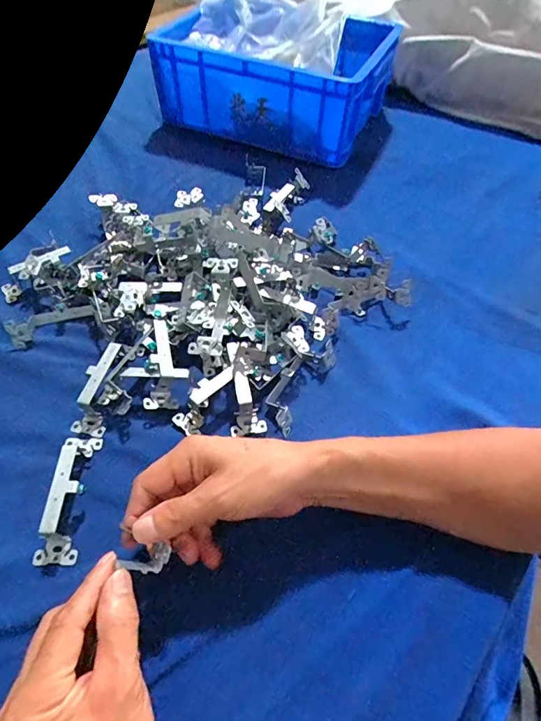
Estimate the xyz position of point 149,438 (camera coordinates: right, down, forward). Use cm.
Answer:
(-11.5, 7.4, 38.5)

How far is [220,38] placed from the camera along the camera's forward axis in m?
0.644

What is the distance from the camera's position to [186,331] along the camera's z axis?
42.2 centimetres

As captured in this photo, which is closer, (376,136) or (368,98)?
(368,98)

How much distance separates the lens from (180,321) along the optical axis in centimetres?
41.8

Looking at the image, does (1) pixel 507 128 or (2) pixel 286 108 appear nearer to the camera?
(2) pixel 286 108

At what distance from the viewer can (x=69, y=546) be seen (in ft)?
1.081

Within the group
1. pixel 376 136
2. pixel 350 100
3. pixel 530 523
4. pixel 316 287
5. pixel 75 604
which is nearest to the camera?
pixel 75 604

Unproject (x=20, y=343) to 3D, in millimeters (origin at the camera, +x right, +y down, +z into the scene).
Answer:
(-266, -18, 432)

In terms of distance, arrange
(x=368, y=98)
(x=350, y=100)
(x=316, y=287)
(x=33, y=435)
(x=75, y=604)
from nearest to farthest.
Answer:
(x=75, y=604), (x=33, y=435), (x=316, y=287), (x=350, y=100), (x=368, y=98)

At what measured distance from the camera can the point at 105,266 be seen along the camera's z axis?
454 mm

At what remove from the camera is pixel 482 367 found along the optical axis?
1.465 ft

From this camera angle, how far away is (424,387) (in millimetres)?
433

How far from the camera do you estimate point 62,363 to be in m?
0.422

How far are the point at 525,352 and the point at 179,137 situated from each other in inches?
23.40

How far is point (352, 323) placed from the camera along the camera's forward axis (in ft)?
1.511

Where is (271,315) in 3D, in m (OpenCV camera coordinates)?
(0.001, -0.049, 0.448)

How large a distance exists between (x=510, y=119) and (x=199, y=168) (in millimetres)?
530

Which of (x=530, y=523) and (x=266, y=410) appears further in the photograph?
(x=266, y=410)

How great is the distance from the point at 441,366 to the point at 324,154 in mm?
375

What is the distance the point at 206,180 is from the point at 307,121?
0.167 metres

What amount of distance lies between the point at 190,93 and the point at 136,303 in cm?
40.8

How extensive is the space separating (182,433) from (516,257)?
503mm
